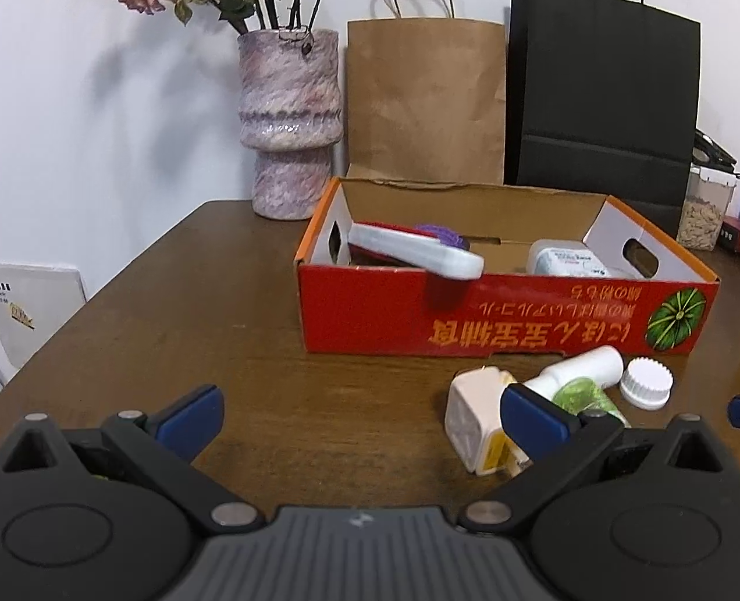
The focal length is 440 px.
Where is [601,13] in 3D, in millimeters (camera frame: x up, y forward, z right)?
(334, 375, 276)

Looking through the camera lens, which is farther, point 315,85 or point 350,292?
point 315,85

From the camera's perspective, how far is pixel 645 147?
0.439 metres

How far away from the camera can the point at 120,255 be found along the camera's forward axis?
70.9 cm

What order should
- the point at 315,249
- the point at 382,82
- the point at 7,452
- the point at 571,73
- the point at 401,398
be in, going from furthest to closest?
the point at 382,82
the point at 571,73
the point at 315,249
the point at 401,398
the point at 7,452

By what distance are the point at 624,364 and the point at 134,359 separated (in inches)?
14.37

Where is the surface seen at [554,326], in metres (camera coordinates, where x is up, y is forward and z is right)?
(-0.018, 0.279, 0.127)

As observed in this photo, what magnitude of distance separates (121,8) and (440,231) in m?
0.608

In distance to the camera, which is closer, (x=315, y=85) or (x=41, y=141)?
(x=315, y=85)

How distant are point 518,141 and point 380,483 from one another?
0.420 metres

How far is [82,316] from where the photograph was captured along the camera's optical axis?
327mm

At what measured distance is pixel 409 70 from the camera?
0.479 m

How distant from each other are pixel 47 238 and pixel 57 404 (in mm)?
679

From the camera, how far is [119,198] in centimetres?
65.2

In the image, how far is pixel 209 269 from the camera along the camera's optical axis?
412mm

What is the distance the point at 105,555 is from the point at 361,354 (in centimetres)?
25.7

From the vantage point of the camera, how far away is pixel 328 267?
26.3 centimetres

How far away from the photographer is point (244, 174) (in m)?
0.620

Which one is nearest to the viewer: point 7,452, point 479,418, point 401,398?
point 7,452

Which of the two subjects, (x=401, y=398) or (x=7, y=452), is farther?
(x=401, y=398)

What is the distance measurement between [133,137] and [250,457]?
1.995 feet

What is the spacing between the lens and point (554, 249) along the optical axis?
359 mm

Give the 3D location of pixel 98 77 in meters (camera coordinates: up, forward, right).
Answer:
(0.366, 0.546, -0.452)
